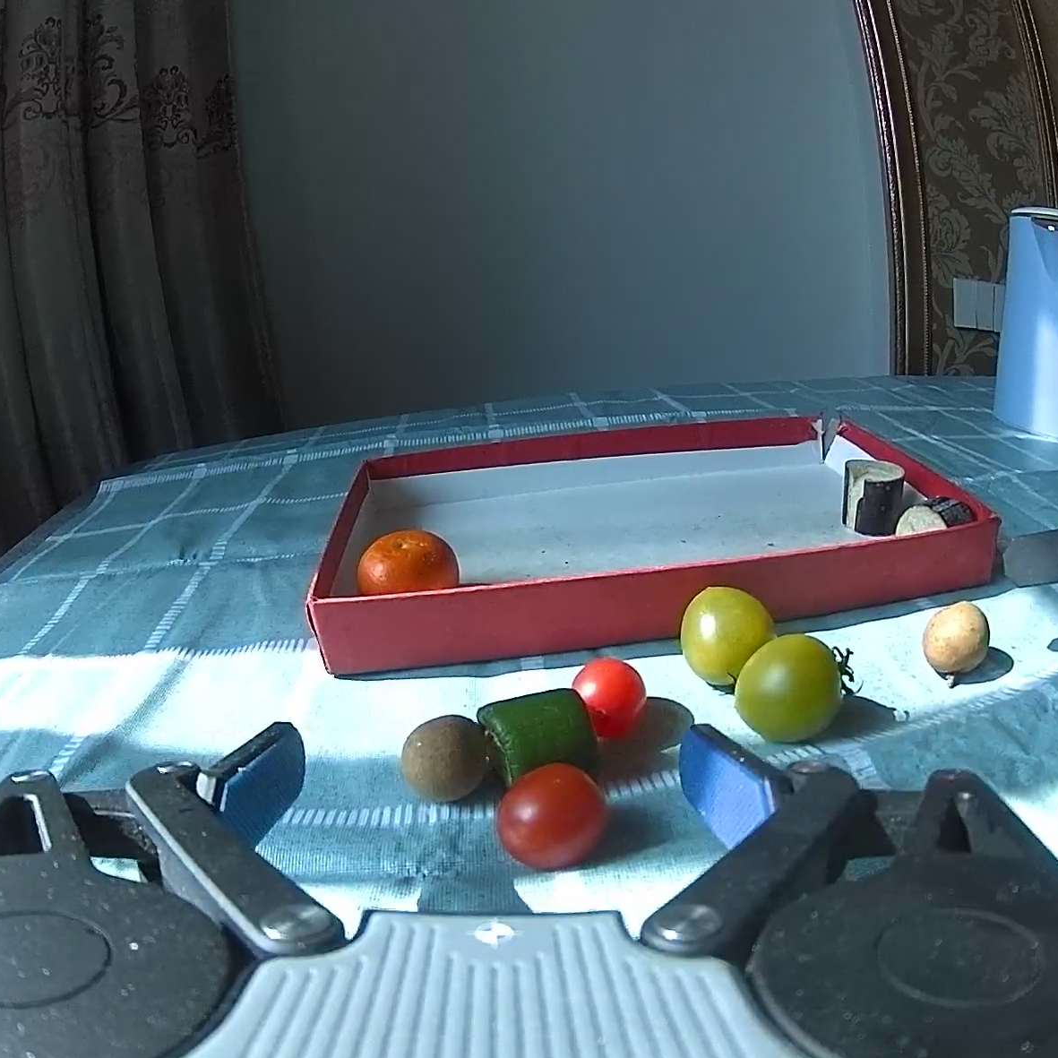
### Compared with the red shallow box at (x=582, y=539), is the brown round fruit at (x=443, y=758) closer to the camera or farther from it?
closer

### Does sliding the red shallow box at (x=582, y=539) across to the red tomato at (x=553, y=819) bring it closer to the camera or take it farther from the camera?
closer

### Relative to the brown round fruit at (x=443, y=758), is the red shallow box at (x=582, y=539) up or down in the image?
up

